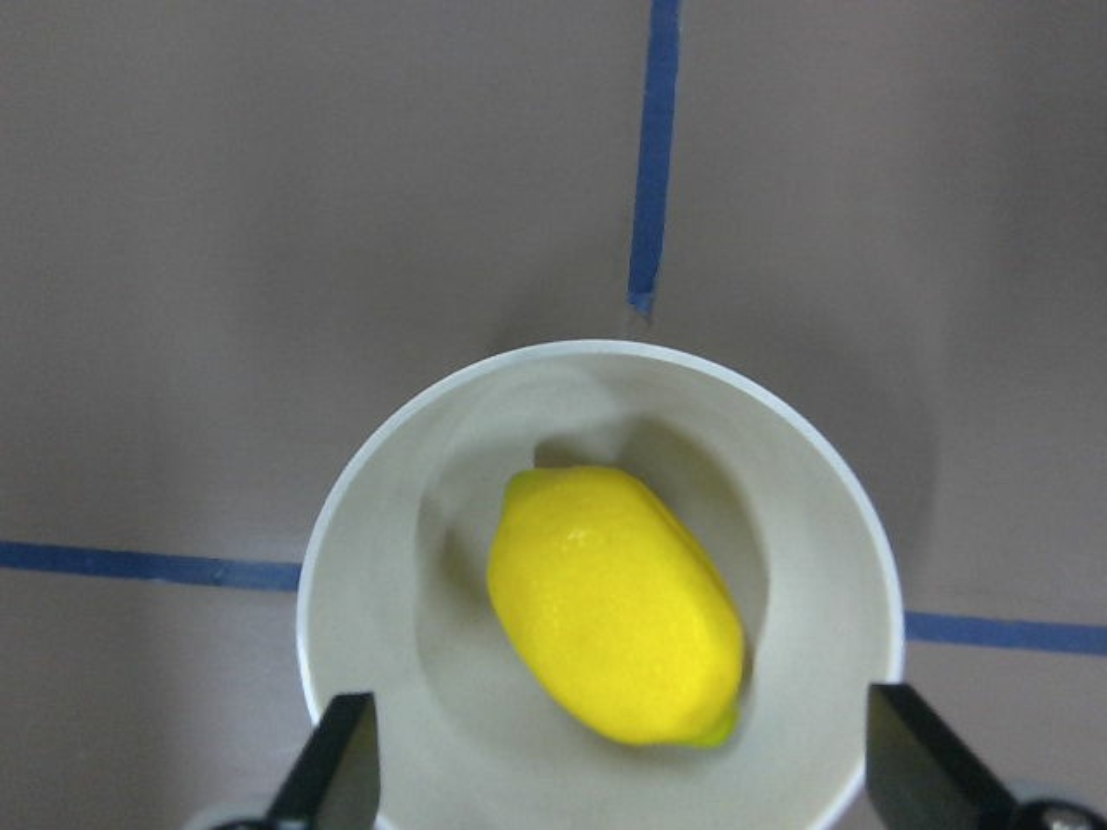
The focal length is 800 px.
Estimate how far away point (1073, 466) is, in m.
0.26
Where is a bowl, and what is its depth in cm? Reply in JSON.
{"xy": [597, 357], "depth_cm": 19.4}
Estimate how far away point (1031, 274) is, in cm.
24.9
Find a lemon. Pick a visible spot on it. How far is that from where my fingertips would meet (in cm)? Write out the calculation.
Where the fingertips would meet: pixel (616, 704), depth ≈ 16.0 cm
Lemon: pixel (614, 604), depth ≈ 21.1 cm
Ahead = object depth - fingertip depth = 21.1 - 16.0 = 5.1 cm
Right of the fingertips ≈ 0.3 cm
Down from the fingertips ≈ -0.8 cm
Distance = √(ahead² + right² + down²) = √(5.1² + 0.3² + (-0.8)²) = 5.2 cm
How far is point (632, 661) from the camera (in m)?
0.21
